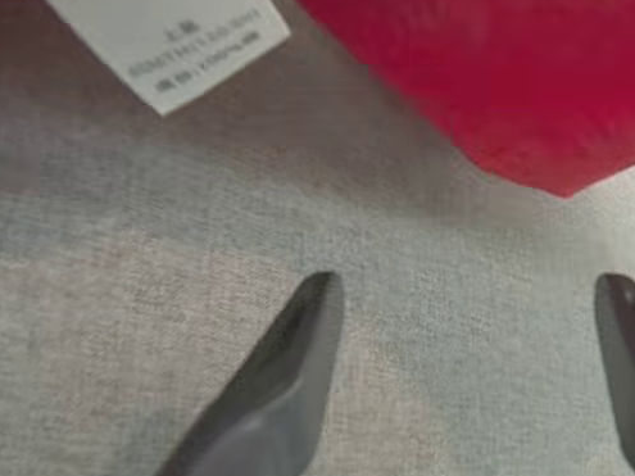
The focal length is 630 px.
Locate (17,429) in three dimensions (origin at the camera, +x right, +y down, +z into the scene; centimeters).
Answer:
(-5.1, 3.3, 11.8)

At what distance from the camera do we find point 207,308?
0.147 meters

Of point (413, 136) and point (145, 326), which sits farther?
point (413, 136)

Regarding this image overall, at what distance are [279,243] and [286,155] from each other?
0.085 ft

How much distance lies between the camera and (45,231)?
5.14 inches

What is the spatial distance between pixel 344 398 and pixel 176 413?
0.151 feet

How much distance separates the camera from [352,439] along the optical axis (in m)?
0.162

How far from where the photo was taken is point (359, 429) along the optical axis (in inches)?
6.49

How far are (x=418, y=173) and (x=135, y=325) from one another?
0.354ft

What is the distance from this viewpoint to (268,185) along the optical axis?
16.9 cm

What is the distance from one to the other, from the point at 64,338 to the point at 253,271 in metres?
0.045

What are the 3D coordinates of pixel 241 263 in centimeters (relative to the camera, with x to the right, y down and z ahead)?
(-1.7, 0.6, 15.6)

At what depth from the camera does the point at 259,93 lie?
175mm

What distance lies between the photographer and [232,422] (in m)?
0.079

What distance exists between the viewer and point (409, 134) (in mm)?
211

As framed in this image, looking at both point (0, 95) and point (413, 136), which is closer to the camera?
point (0, 95)

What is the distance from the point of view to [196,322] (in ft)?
0.473

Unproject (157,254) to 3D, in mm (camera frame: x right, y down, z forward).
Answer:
(-33, 4, 143)

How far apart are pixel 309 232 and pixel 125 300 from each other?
0.176 ft
